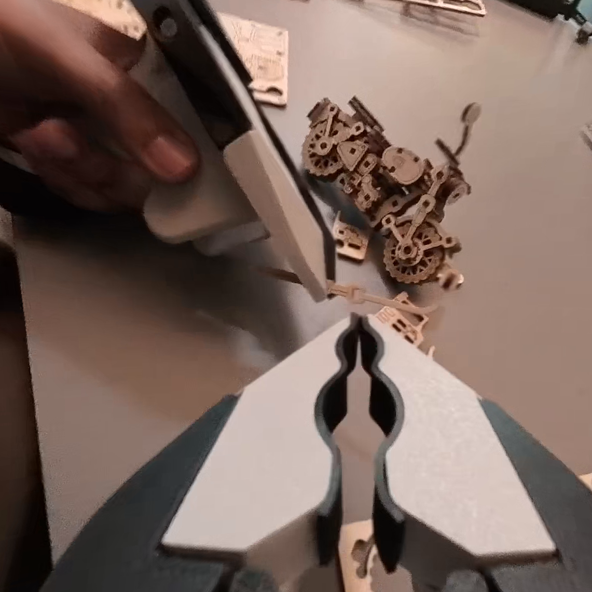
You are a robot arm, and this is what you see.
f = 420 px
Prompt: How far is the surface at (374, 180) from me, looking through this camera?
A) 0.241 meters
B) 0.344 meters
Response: A

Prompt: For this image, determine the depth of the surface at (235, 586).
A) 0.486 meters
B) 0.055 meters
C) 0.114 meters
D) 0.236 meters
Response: B

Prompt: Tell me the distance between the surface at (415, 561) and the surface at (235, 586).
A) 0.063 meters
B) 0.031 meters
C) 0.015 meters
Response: B

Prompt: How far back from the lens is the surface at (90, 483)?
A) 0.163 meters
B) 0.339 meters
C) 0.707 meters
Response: A

